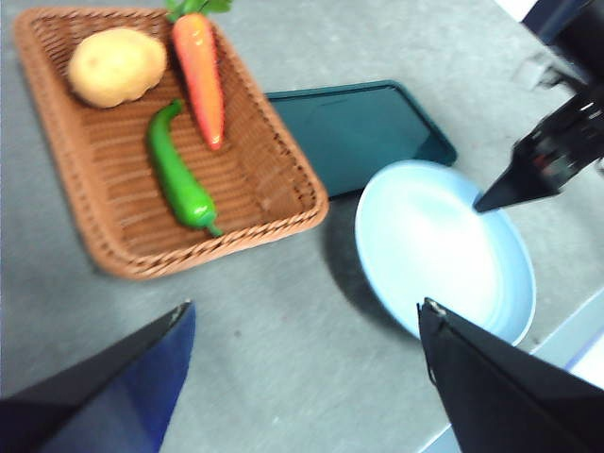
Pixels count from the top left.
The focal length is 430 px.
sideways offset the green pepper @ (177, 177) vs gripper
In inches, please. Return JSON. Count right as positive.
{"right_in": -4.4}
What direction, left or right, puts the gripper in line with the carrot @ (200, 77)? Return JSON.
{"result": "left"}
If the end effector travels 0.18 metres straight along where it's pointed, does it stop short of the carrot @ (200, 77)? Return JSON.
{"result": true}
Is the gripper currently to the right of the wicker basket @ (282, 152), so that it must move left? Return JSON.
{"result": true}
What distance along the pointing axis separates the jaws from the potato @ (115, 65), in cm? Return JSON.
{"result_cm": 30.8}
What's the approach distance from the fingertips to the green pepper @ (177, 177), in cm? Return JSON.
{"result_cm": 25.2}
